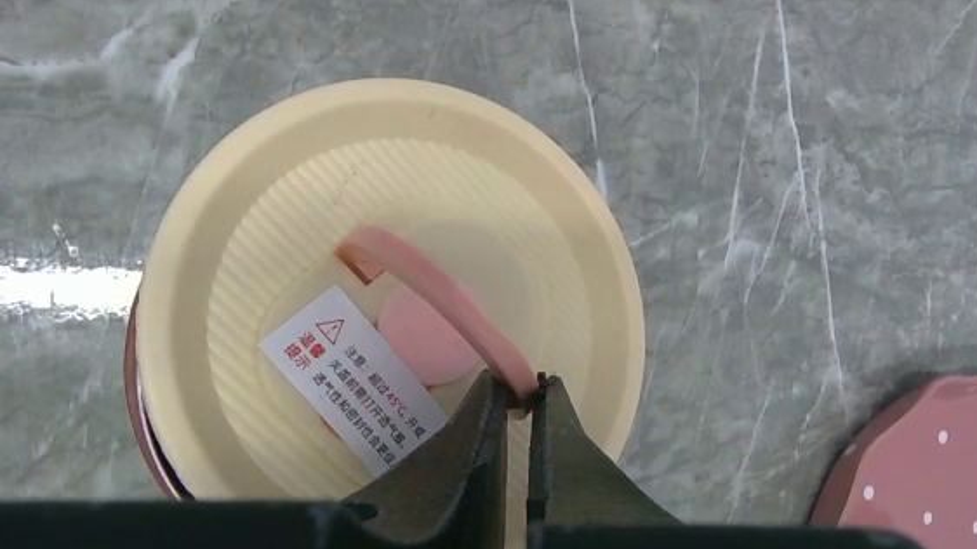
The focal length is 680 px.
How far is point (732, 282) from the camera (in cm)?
27.8
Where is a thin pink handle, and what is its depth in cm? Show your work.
Position in the image: (372, 251)
Edges: (349, 233), (536, 375)
Span in the image = √((536 − 349)² + (375 − 233)²) = 235 px
Physical span ≈ 5.1 cm
Depth = focal length × physical span ÷ span in the image = 680 × 5.1 ÷ 235 = 14.8 cm
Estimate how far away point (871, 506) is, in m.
0.297
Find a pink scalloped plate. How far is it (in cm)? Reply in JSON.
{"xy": [976, 468], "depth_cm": 32.5}
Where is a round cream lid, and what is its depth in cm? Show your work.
Position in the image: (426, 162)
Edges: (137, 319), (626, 249)
Span in the image = √((626 − 137)² + (319 − 249)²) = 494 px
Physical span ≈ 11.5 cm
Depth = focal length × physical span ÷ span in the image = 680 × 11.5 ÷ 494 = 15.8 cm
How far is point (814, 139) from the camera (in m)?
0.295
